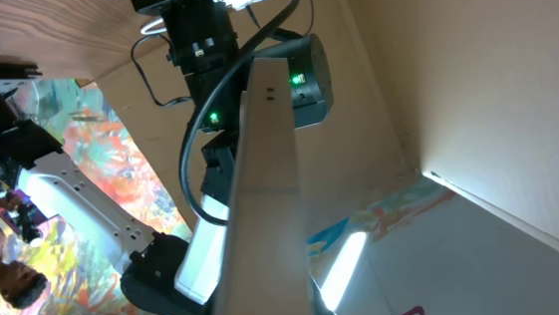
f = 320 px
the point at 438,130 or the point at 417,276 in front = point at 438,130
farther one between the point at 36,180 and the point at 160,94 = point at 160,94
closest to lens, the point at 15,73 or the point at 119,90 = point at 15,73
